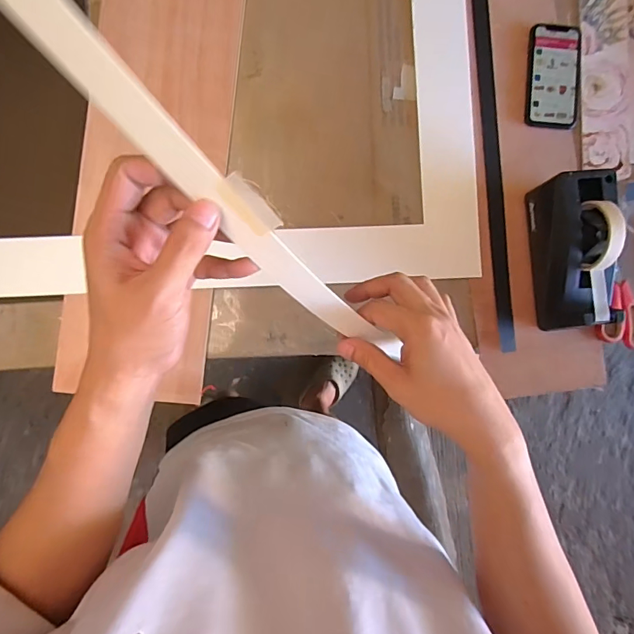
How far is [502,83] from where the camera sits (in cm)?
64.6

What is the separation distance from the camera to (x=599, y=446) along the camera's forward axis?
142.4 centimetres

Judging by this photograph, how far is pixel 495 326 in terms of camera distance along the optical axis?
61.7 cm

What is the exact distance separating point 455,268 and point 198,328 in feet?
1.239

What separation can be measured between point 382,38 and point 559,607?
0.701 m

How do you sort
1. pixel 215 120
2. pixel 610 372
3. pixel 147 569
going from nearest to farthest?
pixel 147 569 → pixel 215 120 → pixel 610 372

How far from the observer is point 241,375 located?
1.368 m

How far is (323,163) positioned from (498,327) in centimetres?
34.4

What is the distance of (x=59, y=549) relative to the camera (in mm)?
287

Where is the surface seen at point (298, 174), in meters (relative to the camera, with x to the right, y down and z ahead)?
(-0.028, -0.209, 0.642)

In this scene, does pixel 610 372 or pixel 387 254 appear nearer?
pixel 387 254

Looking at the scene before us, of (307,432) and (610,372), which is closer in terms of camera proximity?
(307,432)

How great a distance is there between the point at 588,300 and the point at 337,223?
345 millimetres

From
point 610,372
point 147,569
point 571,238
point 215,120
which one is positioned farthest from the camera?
point 610,372

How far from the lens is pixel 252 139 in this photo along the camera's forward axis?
24.87 inches

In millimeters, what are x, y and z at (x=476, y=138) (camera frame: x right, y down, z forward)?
(231, -259, 639)

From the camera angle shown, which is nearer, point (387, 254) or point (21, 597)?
point (21, 597)

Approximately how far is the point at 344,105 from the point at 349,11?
138 millimetres

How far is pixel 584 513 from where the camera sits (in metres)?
1.408

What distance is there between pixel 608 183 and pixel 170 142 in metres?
0.555

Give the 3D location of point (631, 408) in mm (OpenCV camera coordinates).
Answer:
(1029, 301, 1439)

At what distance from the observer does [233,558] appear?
0.300 meters

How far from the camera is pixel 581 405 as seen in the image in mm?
1426
